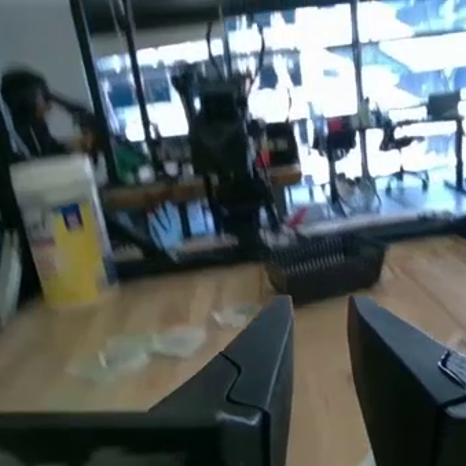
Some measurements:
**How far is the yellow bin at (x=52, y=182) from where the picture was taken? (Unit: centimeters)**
59.8

